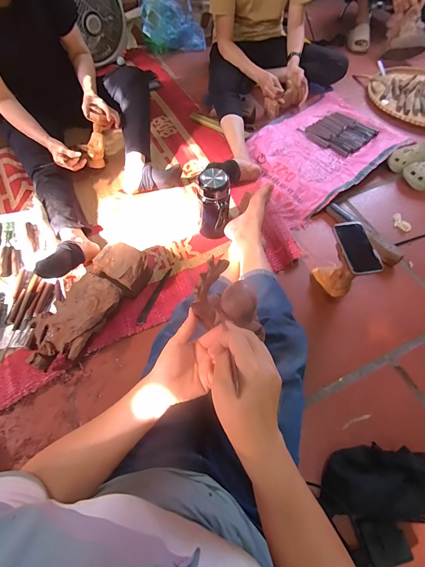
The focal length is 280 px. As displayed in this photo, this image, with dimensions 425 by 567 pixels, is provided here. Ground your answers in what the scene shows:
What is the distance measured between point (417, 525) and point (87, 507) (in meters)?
0.658

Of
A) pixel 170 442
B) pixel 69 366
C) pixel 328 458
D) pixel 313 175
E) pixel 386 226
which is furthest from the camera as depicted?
pixel 313 175

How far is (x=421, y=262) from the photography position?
87.1 cm

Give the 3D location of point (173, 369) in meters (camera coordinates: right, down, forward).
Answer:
(-0.053, 0.118, 0.389)

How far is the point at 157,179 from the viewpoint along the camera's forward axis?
995mm

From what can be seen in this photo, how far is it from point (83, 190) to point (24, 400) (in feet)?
2.339

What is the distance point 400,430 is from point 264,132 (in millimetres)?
1089

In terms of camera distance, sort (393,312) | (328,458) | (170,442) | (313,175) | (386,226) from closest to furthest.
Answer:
(170,442)
(328,458)
(393,312)
(386,226)
(313,175)

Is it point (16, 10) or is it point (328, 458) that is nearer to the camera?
point (328, 458)

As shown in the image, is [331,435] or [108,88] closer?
[331,435]

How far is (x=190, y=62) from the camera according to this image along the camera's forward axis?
1434 millimetres

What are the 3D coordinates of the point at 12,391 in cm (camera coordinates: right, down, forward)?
(-49.1, 26.6, 69.8)

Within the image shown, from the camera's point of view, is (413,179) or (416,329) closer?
(416,329)

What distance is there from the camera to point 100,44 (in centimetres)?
134.2

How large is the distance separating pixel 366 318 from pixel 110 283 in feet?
2.333

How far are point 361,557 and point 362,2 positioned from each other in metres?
2.209

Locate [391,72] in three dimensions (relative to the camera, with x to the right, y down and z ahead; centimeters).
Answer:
(87.1, -102.2, 137.8)

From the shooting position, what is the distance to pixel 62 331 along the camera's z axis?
688 millimetres

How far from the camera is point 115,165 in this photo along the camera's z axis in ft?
3.583

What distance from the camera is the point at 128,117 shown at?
100.7cm

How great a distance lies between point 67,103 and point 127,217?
0.549m

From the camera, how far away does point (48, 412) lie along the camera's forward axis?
678mm

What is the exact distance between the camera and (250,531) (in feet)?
1.225
